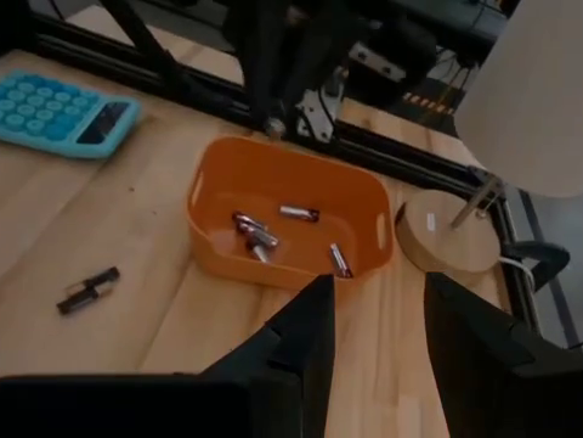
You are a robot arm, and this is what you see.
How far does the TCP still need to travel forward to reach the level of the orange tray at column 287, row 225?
0.343 m
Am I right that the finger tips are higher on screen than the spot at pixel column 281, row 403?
yes
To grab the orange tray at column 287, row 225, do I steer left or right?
left
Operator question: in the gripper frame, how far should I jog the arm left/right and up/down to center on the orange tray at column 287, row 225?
left 0.066 m, down 0.115 m
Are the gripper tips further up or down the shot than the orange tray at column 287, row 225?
down
